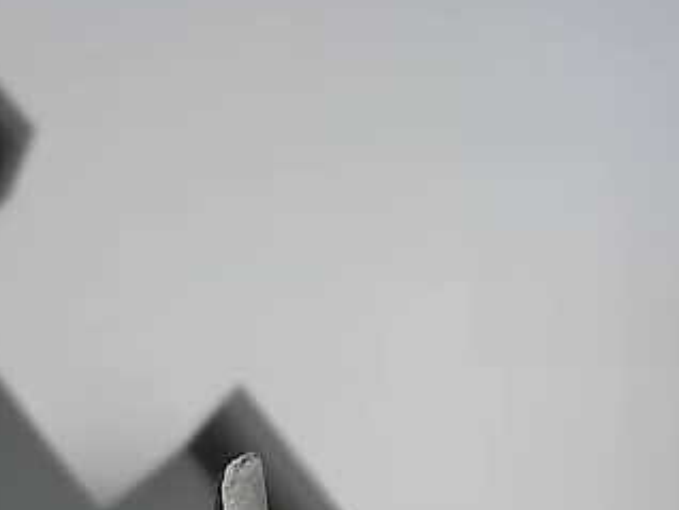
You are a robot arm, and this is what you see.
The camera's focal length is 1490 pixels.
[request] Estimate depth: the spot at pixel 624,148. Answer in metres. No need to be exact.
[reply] 0.52 m from the camera.
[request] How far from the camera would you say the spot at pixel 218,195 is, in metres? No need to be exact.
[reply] The depth is 0.43 m.
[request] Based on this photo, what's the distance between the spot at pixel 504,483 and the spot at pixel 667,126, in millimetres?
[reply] 173 mm
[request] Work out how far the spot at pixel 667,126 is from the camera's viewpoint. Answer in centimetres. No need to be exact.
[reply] Roughly 54 cm from the viewpoint.
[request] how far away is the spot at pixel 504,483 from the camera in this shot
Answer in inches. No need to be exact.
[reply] The depth is 17 in.
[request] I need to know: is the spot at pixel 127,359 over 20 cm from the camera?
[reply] Yes
